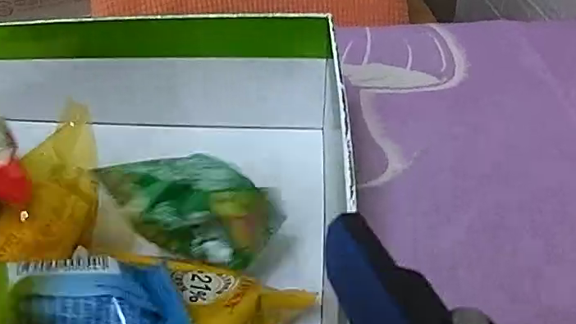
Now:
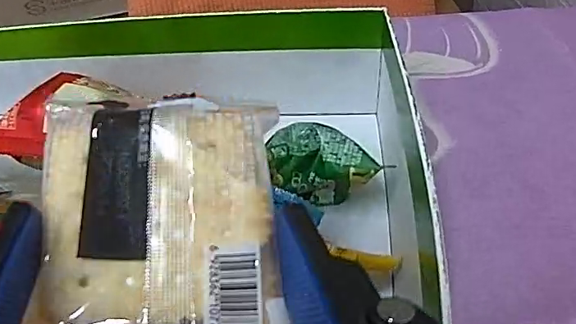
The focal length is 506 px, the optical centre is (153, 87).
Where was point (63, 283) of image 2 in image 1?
moved
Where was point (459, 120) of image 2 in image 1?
[415, 138]
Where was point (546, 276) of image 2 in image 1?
[501, 316]
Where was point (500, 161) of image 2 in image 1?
[457, 185]
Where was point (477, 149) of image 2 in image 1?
[433, 171]
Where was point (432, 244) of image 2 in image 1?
hidden
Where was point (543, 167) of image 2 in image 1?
[506, 193]
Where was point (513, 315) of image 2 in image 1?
out of view
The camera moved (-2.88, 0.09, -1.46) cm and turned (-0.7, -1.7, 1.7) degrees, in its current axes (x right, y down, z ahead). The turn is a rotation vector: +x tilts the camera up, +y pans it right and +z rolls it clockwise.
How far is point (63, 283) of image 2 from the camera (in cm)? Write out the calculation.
Same point in image 1: it moved, so can't triangulate
Depth ≈ 11.1 cm
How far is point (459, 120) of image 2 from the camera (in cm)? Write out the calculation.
Same point in image 1: (415, 138)
Lens distortion: too large to triangulate
Depth ≈ 24.7 cm
